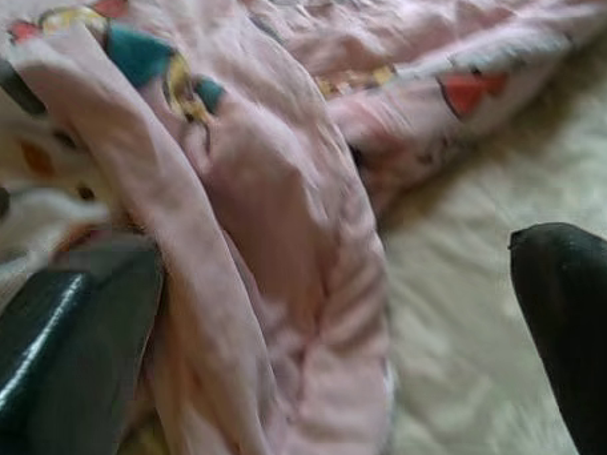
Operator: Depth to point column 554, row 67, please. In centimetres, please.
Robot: 37.3
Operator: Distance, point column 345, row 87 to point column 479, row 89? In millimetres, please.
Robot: 85
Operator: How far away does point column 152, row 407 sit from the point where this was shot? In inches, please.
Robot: 9.3
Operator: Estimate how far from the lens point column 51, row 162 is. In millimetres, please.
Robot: 232
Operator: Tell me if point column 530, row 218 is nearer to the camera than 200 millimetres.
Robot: No
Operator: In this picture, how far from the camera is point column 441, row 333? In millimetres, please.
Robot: 270
